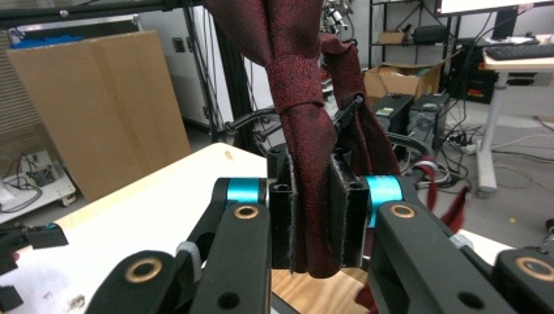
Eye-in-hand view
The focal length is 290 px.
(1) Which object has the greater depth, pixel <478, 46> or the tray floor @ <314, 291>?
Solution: Pixel <478, 46>.
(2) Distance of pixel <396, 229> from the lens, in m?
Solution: 0.062 m.
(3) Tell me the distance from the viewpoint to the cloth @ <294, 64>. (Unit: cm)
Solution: 8.8 cm.
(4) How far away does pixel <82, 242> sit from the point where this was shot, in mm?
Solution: 446 mm.
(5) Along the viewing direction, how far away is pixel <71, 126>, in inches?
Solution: 62.7 in.
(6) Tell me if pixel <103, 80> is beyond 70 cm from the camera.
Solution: Yes.
